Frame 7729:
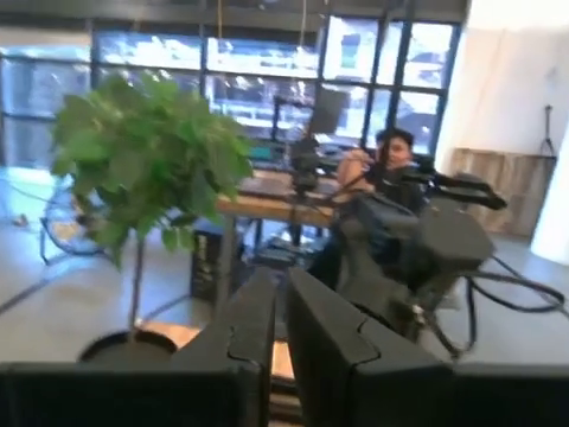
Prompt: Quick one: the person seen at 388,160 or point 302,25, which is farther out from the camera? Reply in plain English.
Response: The farther one is point 302,25.

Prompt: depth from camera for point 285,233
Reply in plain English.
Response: Point 285,233 sits about 123.2 inches away.

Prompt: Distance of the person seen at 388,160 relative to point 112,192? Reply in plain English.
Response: They're about 63.7 inches apart.

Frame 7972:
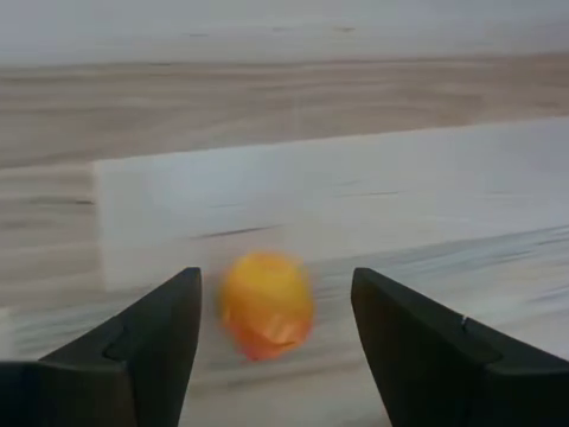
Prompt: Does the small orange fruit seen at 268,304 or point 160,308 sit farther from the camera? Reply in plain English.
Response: The small orange fruit seen at 268,304 is the farther one.

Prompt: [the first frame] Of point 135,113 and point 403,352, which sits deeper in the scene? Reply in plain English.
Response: My answer is point 135,113.

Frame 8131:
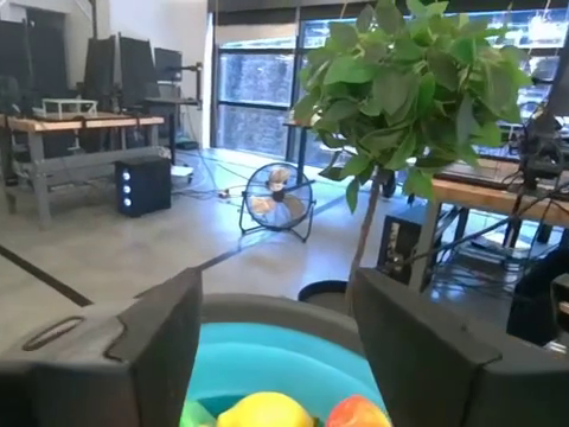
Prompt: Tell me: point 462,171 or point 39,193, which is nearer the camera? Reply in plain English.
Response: It looks like point 462,171 is nearer.

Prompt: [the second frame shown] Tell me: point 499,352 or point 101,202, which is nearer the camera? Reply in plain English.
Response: Pretty sure it's point 499,352.

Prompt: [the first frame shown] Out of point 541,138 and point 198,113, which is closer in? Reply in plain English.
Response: Point 198,113.

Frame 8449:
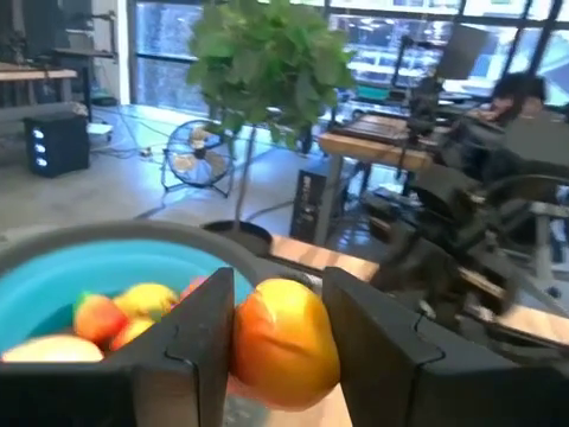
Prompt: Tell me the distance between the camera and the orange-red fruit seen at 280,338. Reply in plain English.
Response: The orange-red fruit seen at 280,338 sits about 3.4 inches away.

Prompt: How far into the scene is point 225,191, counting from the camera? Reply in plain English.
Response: About 127.2 inches from the camera.

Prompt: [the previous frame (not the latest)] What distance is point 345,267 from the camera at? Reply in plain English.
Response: Maybe 107.2 inches.

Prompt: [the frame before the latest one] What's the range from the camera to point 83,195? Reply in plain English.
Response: Maybe 138.8 inches.

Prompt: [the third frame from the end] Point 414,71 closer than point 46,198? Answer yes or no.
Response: no

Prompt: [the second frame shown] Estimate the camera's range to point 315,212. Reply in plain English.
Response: Around 5.5 inches.

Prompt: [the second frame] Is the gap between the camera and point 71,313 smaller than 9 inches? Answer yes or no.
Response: yes

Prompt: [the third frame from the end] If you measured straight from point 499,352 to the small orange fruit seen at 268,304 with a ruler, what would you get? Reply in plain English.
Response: Roughly 2.6 inches in a straight line.

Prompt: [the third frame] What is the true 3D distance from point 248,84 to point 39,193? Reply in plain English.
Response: It comes to 123.1 inches.

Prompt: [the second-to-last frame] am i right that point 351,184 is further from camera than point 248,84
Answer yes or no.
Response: no

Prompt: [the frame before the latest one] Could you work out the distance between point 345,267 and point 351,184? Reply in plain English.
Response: My estimate is 93.9 inches.

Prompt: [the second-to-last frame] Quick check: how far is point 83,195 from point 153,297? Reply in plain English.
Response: The distance is about 155.2 inches.

